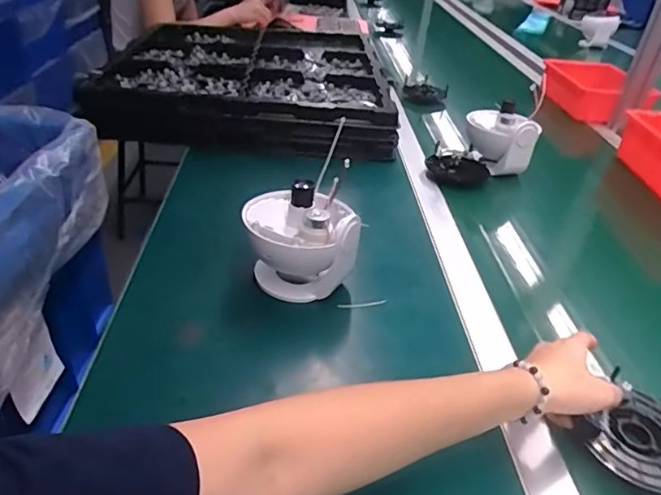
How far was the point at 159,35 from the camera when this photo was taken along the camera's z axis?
0.998 metres

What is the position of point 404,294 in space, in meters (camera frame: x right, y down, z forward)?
(0.080, 0.051, 0.563)

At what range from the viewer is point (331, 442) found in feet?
1.013

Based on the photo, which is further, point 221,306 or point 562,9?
point 562,9

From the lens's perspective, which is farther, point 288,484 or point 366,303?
point 366,303

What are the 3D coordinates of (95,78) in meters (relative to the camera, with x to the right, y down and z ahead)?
(-0.384, -0.276, 0.851)

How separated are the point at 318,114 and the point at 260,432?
594mm

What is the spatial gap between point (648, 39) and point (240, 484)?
1072mm

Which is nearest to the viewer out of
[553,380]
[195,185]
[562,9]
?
[553,380]

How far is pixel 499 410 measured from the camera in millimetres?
366

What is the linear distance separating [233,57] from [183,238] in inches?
21.62

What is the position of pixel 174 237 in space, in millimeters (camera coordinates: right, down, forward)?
(-182, -12, 606)

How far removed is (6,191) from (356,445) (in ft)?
1.155

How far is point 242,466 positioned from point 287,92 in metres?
0.710

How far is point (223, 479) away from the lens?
0.284m

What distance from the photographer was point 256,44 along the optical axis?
1062mm

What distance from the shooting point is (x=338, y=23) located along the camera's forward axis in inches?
66.64

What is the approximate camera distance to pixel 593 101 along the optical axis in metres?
1.107

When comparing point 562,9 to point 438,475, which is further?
point 562,9

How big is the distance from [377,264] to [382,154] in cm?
28.7

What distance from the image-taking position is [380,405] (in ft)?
1.090

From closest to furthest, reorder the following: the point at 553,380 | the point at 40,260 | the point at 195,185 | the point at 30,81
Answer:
1. the point at 553,380
2. the point at 40,260
3. the point at 195,185
4. the point at 30,81

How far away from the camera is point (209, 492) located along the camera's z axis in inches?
11.01
